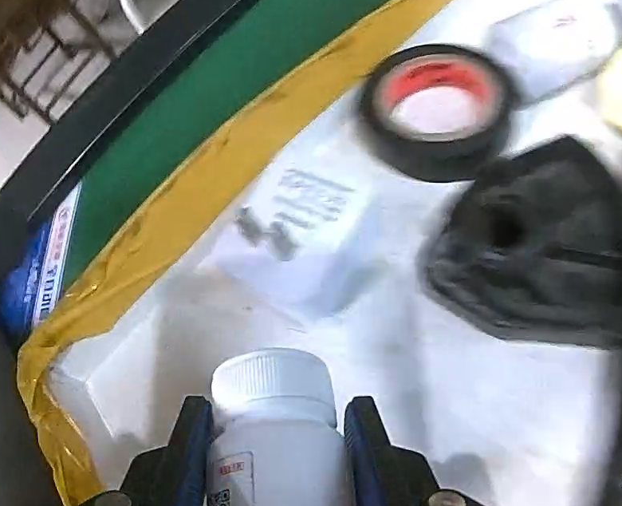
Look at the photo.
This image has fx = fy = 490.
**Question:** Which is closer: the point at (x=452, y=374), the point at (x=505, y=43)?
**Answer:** The point at (x=452, y=374)

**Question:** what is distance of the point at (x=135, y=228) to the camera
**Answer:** Approximately 15.7 centimeters

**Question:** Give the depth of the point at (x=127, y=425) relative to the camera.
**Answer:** Approximately 16.4 centimeters

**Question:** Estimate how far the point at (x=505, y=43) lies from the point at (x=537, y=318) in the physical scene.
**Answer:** Approximately 11.5 centimeters

